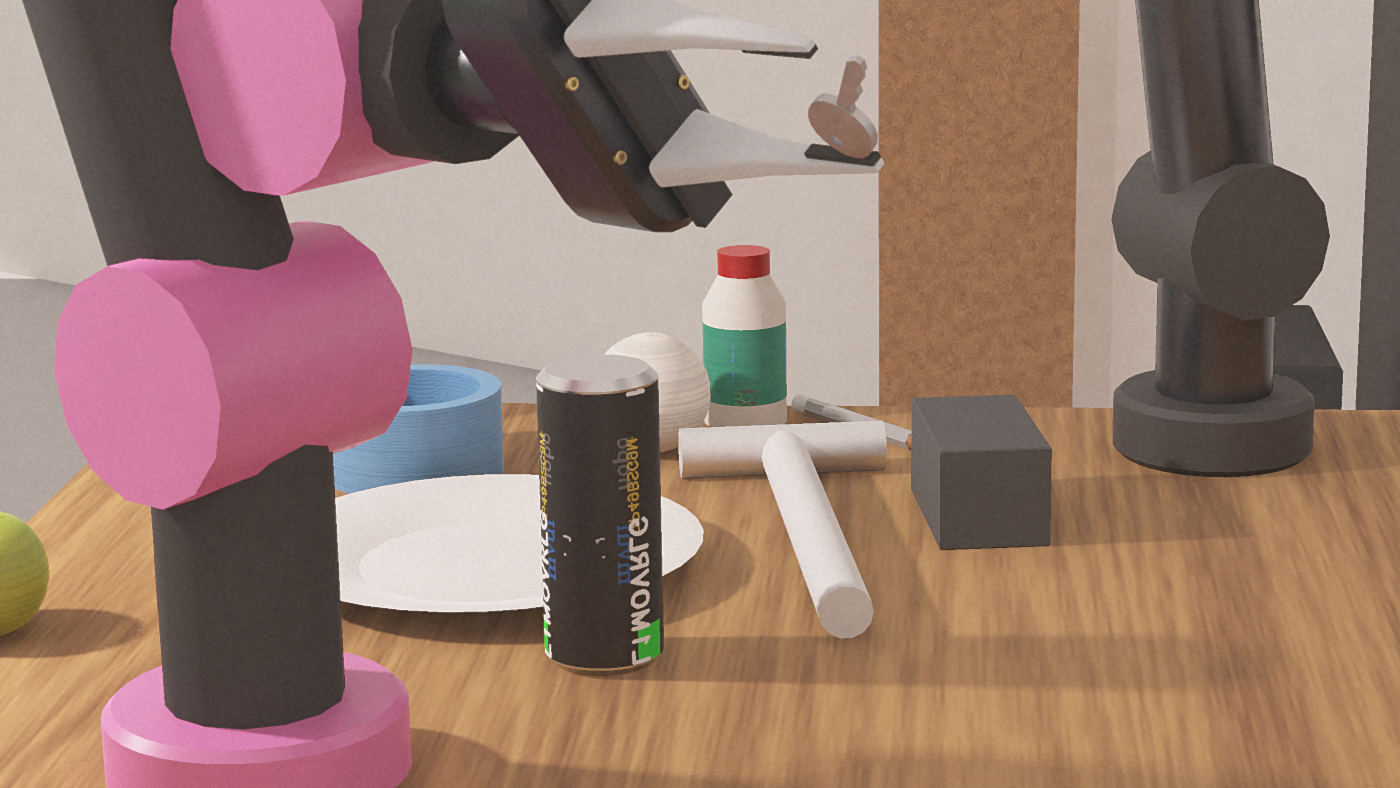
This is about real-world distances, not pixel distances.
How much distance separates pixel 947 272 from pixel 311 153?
343.5 cm

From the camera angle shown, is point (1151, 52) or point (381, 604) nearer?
point (381, 604)

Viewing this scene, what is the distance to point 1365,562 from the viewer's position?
138.4 cm

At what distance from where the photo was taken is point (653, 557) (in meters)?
1.25

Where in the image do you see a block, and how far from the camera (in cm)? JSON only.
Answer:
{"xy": [980, 472], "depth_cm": 140.3}

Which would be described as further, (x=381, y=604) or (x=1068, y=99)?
(x=1068, y=99)

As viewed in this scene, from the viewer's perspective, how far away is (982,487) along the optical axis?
55.32 inches

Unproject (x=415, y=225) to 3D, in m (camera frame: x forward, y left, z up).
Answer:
(5.525, 0.550, 0.326)

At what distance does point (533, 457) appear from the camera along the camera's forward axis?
158.1 centimetres

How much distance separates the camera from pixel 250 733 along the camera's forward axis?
1.10 metres

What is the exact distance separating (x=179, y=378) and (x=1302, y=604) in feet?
1.83

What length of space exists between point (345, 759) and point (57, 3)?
0.31m

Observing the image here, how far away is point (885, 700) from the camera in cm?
121.9

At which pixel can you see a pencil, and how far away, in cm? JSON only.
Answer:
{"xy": [845, 415], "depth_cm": 162.1}

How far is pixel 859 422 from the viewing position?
5.059ft

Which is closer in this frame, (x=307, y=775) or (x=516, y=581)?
(x=307, y=775)

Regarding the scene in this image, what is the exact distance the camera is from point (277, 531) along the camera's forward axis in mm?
1090

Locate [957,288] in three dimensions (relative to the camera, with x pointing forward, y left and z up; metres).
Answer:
(4.434, -0.399, 0.164)

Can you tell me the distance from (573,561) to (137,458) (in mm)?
231
